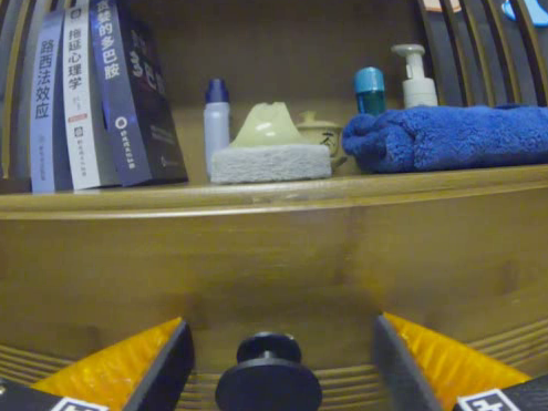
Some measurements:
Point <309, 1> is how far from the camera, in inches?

Approximately 18.8in

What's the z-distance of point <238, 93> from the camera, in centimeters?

Approximately 48.7cm

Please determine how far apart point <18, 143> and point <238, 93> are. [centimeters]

Approximately 30.6cm

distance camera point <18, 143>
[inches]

Approximately 13.5in

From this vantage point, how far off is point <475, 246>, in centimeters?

Approximately 14.9cm

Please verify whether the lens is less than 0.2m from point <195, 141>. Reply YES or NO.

NO

